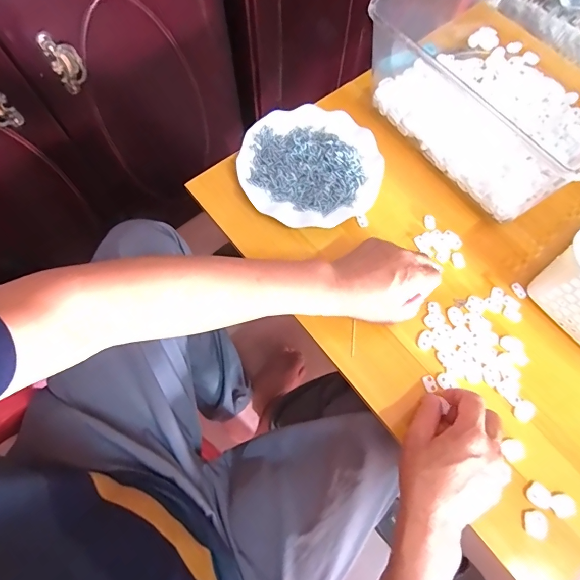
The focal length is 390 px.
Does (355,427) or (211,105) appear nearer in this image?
(355,427)

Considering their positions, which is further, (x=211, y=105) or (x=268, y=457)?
(x=211, y=105)

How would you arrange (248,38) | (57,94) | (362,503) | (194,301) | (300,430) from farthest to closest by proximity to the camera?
(248,38), (57,94), (300,430), (362,503), (194,301)

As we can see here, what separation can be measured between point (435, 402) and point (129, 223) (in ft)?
1.455

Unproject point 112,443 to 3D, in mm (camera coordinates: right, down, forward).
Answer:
(-200, 173, 434)

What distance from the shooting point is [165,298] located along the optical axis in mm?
334

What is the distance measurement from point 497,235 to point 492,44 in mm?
323

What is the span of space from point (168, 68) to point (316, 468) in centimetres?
71.2

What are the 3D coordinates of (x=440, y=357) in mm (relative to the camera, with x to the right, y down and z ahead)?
(170, 76, 433)

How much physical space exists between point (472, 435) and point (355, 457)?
149 mm

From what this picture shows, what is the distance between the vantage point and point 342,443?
1.477ft

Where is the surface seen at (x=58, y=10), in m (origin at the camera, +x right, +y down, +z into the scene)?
(-0.300, -0.362, 0.500)

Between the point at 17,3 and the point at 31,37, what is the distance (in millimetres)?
46

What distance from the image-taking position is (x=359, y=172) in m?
0.493

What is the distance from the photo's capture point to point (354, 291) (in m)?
0.390

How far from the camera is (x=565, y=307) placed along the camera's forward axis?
0.413 metres

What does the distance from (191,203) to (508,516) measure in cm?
89.6

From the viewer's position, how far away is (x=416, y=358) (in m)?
0.437

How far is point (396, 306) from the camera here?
1.320 ft

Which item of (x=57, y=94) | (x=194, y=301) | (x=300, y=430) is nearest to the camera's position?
(x=194, y=301)

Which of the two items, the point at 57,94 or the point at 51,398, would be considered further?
the point at 57,94

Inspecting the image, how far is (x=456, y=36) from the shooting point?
1.947 feet

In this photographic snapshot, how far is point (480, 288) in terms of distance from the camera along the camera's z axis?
46.3 cm
